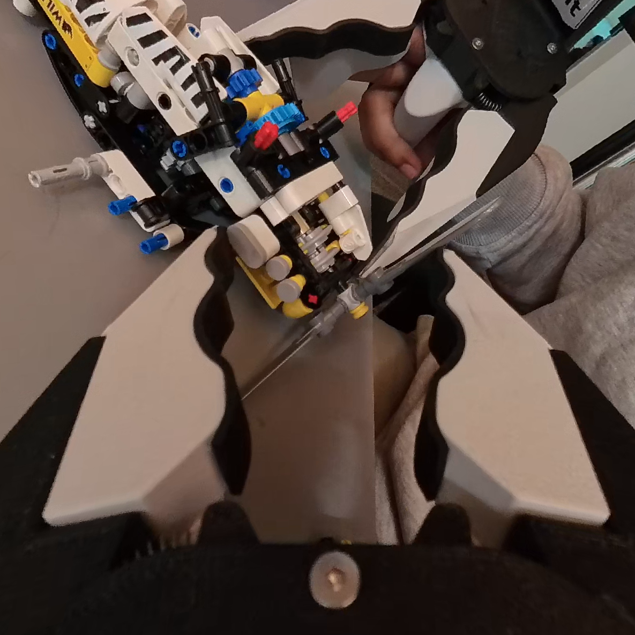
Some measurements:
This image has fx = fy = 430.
**What is the true 3D distance from the spot at pixel (x=24, y=248) to the spot at pixel (x=509, y=371)?
[A] 14.0 centimeters
[B] 19.9 centimeters**
A

**How far off is the spot at pixel (x=555, y=394) from whoever took this picture?
[A] 2.1 centimeters
[B] 4.1 centimeters
[C] 7.8 centimeters**
C

**Give the depth of the spot at pixel (x=509, y=371) relative to the camera.
[A] 18.3 centimeters
[B] 8.3 centimeters
[C] 27.2 centimeters
[D] 12.3 centimeters**
B

**does the spot at pixel (x=364, y=44) sit closer to the lens than the spot at pixel (x=546, y=482) does
[A] No
[B] Yes**
A

**Estimate how far from the lens the spot at pixel (x=229, y=503) is.
[A] 3.3 centimeters
[B] 6.5 centimeters**
B

